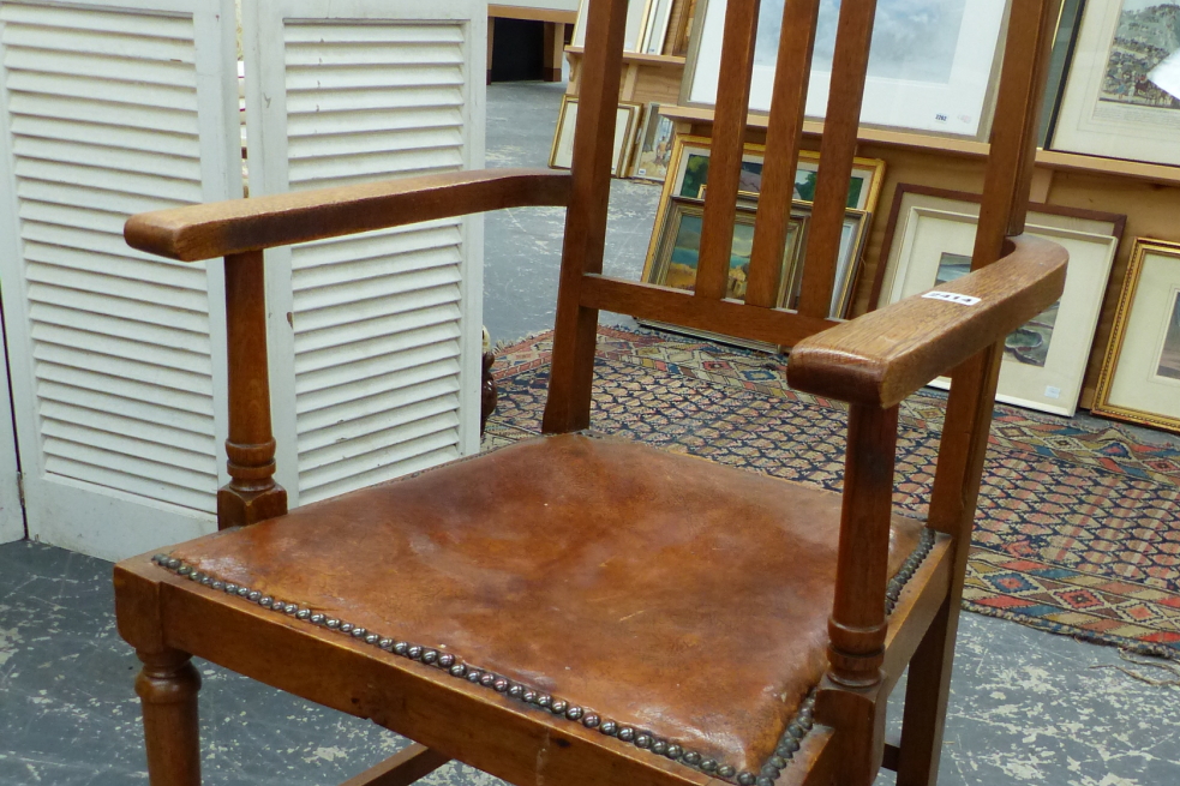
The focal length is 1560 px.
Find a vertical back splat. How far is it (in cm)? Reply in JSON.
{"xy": [796, 49], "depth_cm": 122.4}
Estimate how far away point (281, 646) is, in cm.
99.2
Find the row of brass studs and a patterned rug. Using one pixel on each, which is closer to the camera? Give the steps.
Row of brass studs: pixel (544, 697), depth ~ 92.1 cm
Patterned rug: pixel (1032, 517), depth ~ 228.7 cm
Comparison: 92.1 < 228.7
Answer: row of brass studs
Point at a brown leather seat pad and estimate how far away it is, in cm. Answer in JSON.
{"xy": [580, 581], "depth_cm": 104.8}
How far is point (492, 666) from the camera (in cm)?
94.5
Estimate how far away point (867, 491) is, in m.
0.89
